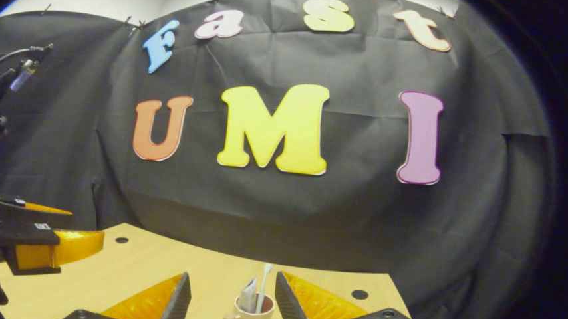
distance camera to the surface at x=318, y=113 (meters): 0.632
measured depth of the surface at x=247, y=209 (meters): 0.661
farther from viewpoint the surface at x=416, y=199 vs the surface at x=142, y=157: surface at x=142, y=157
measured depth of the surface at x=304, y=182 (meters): 0.631
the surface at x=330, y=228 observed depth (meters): 0.608
